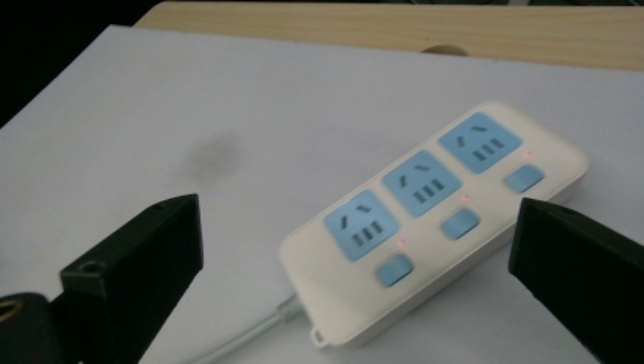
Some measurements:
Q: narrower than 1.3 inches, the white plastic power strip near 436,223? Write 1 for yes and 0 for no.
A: 0
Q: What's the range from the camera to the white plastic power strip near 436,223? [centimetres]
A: 17.3 centimetres.
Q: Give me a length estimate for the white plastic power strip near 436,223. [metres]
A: 0.164 metres.
